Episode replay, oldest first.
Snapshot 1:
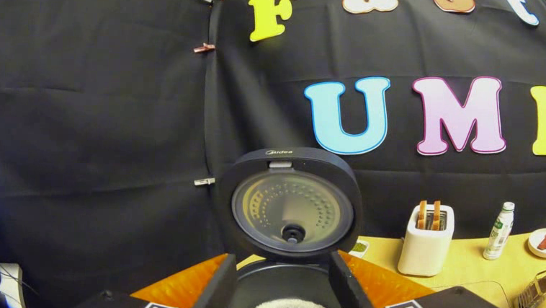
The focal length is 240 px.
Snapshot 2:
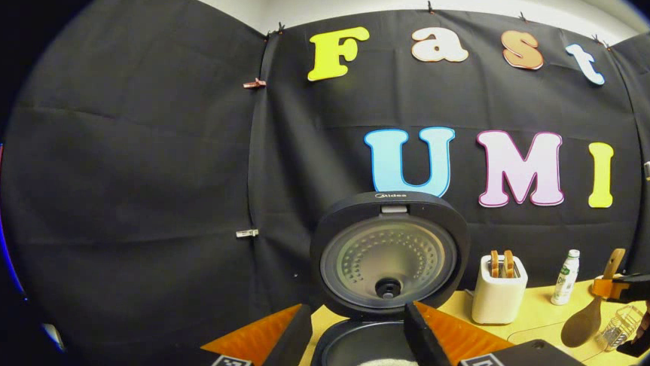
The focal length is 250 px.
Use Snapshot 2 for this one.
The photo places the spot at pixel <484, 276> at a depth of 46.5 cm.
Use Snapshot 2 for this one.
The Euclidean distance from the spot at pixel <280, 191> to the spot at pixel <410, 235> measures 75.3 cm.
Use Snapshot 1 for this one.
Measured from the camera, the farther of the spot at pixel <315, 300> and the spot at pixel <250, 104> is the spot at pixel <250, 104>.
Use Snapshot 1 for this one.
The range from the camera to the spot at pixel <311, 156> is 30.6 cm.
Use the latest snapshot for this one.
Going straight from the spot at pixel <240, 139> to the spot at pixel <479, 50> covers 109.4 cm.
